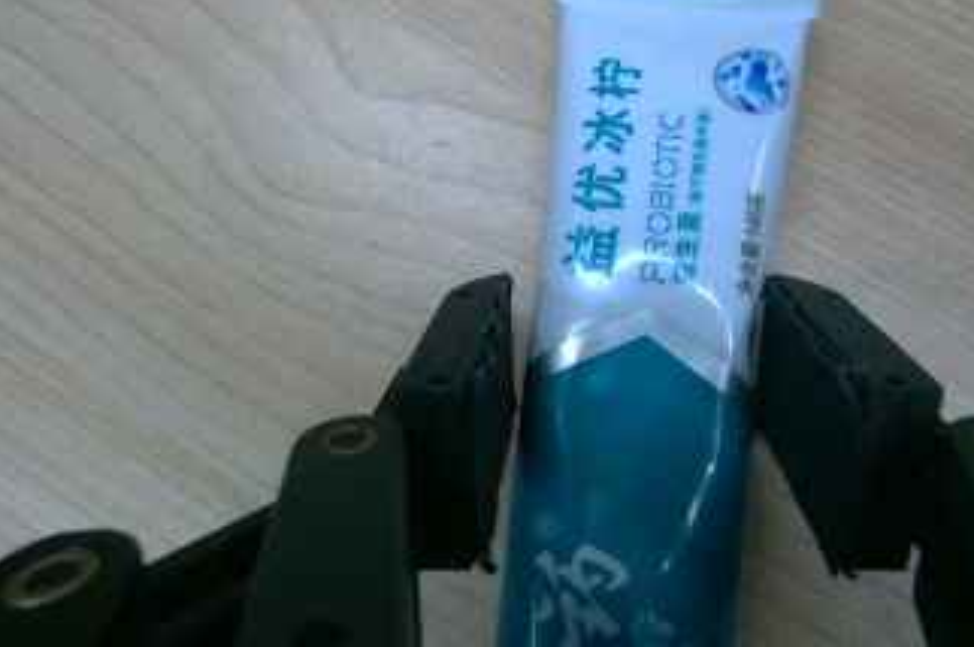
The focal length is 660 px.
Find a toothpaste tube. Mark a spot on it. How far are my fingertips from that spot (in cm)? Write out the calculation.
Where the fingertips would meet: at (634, 322), depth ≈ 11.2 cm
Toothpaste tube: at (654, 300), depth ≈ 10.0 cm
Ahead = object depth − fingertip depth = 10.0 − 11.2 = -1.2 cm
Right of the fingertips ≈ 0.2 cm
Down from the fingertips ≈ -0.4 cm
Distance = √(ahead² + right² + down²) = √((-1.2)² + 0.2² + (-0.4)²) = 1.3 cm
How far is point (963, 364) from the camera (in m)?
0.11
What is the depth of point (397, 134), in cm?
12.5
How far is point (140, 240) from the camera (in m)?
0.12
